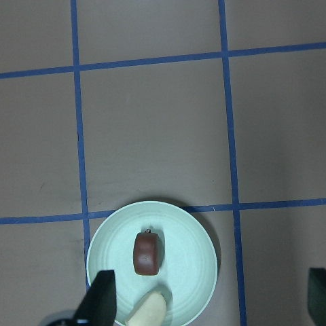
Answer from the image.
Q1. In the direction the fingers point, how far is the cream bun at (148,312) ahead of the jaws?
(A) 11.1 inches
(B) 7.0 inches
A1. (A) 11.1 inches

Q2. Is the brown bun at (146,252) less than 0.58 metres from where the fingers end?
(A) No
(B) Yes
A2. (B) Yes

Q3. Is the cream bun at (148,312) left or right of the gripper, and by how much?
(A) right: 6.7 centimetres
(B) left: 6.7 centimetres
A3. (B) left: 6.7 centimetres

